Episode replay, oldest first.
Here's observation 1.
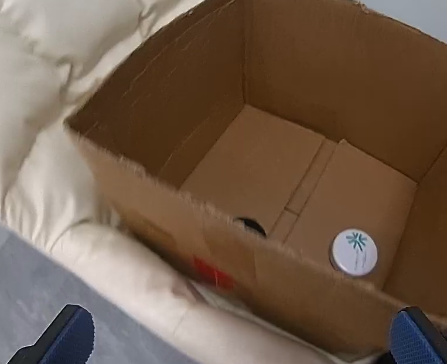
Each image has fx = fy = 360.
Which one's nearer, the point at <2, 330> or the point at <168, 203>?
the point at <168, 203>

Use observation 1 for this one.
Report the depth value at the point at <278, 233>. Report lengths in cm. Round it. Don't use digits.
forty-two centimetres

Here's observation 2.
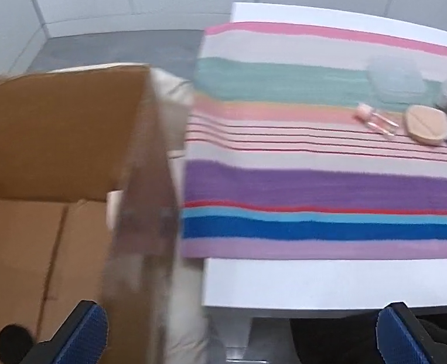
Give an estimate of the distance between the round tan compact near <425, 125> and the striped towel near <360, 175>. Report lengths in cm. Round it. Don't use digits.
thirteen centimetres

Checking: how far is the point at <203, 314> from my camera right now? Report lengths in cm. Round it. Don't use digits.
thirty-nine centimetres

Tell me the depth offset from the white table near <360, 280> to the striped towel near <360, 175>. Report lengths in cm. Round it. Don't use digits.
seven centimetres

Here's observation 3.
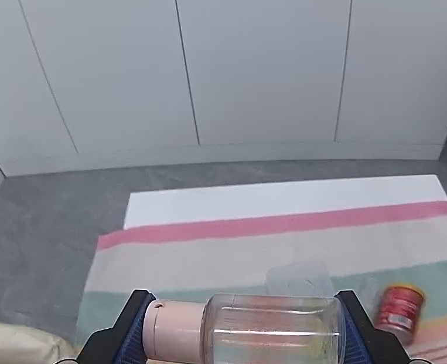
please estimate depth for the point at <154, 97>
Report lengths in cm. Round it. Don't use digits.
one hundred ten centimetres

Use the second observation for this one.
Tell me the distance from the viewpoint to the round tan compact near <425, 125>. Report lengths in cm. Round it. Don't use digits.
forty-three centimetres

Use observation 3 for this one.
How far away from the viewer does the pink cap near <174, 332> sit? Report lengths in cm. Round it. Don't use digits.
ten centimetres

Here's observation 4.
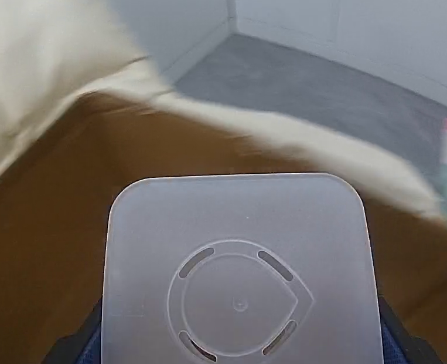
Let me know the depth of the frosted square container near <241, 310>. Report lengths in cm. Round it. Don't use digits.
nine centimetres

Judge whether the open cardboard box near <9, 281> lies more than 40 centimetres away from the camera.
no

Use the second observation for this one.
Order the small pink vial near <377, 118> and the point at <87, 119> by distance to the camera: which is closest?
the point at <87, 119>

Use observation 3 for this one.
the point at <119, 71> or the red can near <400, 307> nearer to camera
the red can near <400, 307>

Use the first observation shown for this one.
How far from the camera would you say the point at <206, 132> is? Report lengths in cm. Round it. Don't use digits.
forty-eight centimetres

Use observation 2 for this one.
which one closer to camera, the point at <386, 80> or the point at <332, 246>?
the point at <332, 246>

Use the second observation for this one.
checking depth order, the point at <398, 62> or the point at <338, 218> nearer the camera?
the point at <338, 218>

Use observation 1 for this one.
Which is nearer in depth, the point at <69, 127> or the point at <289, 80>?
the point at <69, 127>

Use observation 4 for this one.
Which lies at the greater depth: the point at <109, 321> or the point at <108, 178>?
the point at <108, 178>

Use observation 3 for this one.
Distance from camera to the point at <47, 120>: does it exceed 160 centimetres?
no

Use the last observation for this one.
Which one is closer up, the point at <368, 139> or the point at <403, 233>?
the point at <403, 233>

